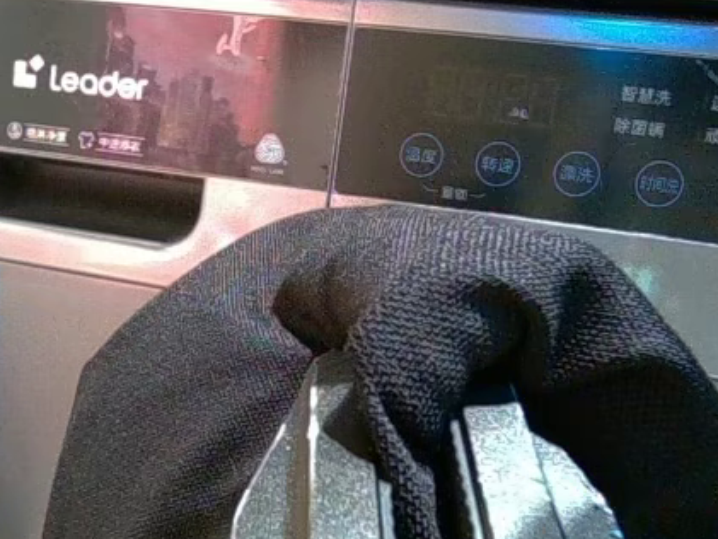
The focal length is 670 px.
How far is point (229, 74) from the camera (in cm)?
23.1
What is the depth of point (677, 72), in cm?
19.8
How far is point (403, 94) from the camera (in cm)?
21.7
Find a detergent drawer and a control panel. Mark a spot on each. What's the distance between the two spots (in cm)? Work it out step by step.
Detergent drawer: at (77, 193), depth ≈ 26.0 cm
Control panel: at (597, 135), depth ≈ 20.6 cm
Gap across the image ≈ 18.0 cm
Depth gap = 26.0 − 20.6 = 5.4 cm
Total distance = √(gap across the image² + depth gap²) = √(18.0² + 5.4²) = 18.8 cm
